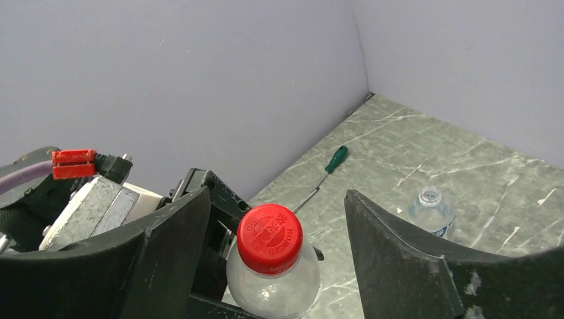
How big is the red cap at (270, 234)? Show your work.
Actual span: about 3.5 cm
Endpoints: (270, 204), (270, 274)
Span in pixels = 274 - 204 = 70 px
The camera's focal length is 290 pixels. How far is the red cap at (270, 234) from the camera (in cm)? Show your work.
Depth = focal length * actual span / span in pixels = 290 * 3.5 / 70 = 14.5 cm
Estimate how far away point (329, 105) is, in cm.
86.5
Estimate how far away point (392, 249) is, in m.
0.081
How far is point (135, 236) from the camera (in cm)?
8.3
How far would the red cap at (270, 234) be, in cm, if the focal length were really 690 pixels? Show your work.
Depth = focal length * actual span / span in pixels = 690 * 3.5 / 70 = 34.5 cm
